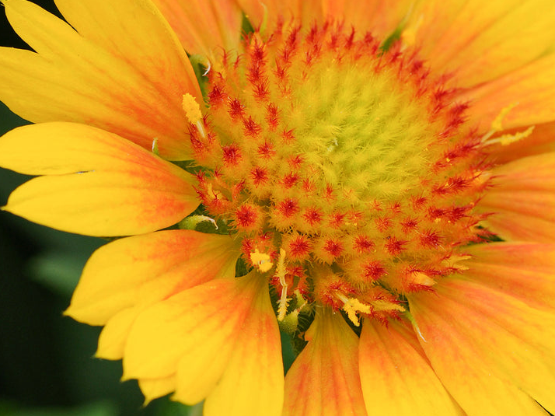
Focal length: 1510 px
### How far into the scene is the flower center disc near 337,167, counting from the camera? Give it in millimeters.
About 145 mm from the camera.

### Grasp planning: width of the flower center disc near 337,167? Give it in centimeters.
That'd be about 3.0 cm.

